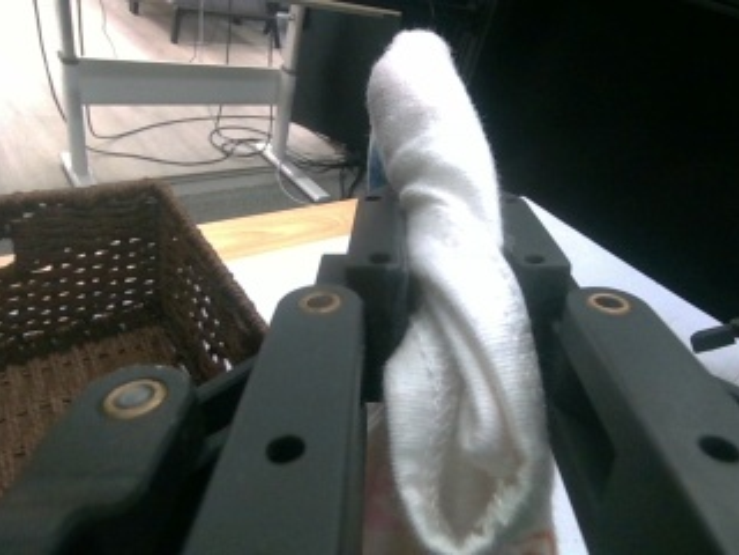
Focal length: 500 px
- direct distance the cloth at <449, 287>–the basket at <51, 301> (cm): 36
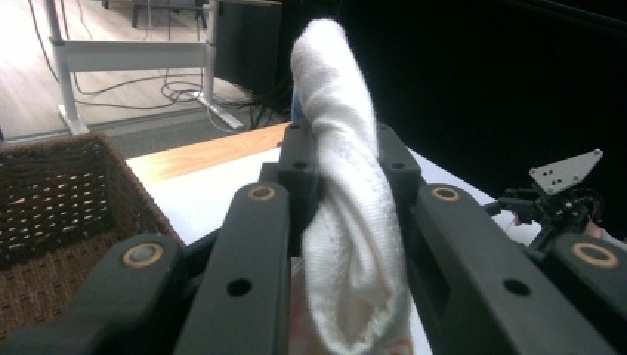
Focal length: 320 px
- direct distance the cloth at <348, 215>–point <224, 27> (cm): 226
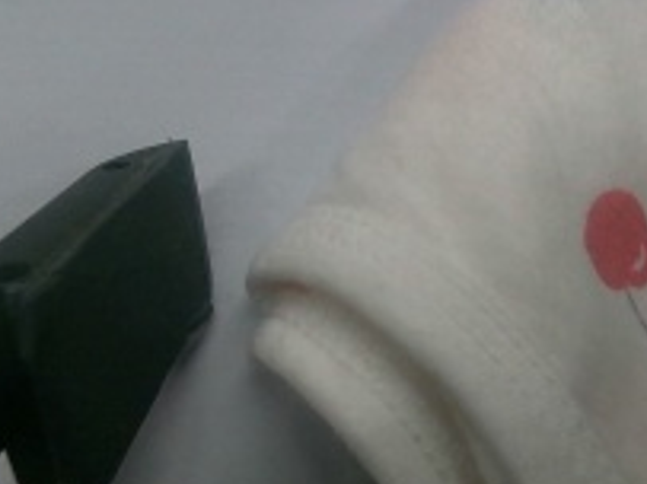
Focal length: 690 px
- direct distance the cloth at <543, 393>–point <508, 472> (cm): 1
